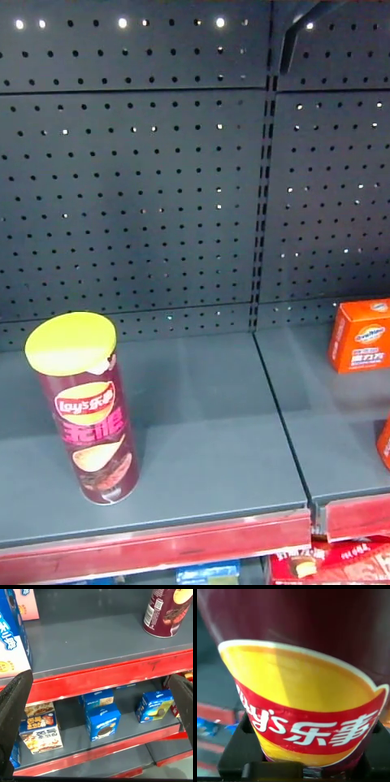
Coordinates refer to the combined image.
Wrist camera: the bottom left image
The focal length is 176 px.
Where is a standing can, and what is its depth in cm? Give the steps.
Pixel: (167, 610)
Edge pixels: (148, 602), (185, 615)
Span in pixels = √((185 − 148)² + (615 − 602)²) = 39 px
Actual span ≈ 6.5 cm
Depth = focal length × actual span ÷ span in pixels = 176 × 6.5 ÷ 39 = 29.3 cm
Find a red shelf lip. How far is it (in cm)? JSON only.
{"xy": [130, 669], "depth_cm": 29.8}
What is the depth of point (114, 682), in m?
0.303
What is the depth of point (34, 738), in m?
0.515
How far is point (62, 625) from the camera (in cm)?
33.0
